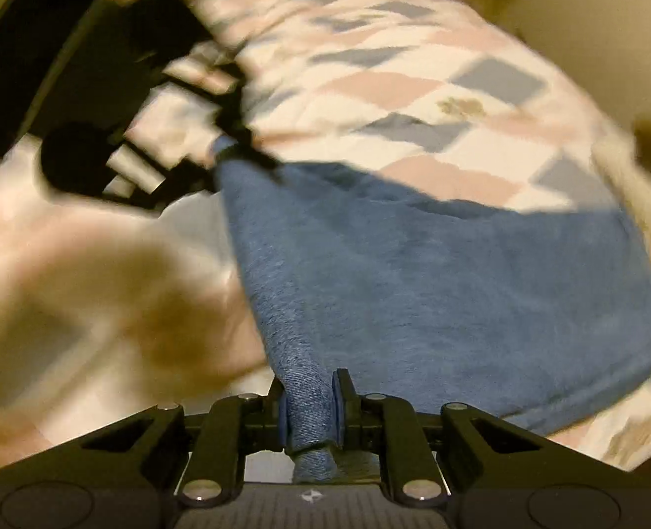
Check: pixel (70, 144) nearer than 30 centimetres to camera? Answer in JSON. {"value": true}
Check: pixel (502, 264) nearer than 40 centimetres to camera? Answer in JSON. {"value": true}
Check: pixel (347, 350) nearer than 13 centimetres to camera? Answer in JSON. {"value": false}
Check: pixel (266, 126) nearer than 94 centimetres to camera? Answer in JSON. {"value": true}
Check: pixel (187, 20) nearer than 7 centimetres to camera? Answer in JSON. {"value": false}
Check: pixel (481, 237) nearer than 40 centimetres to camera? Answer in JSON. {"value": true}
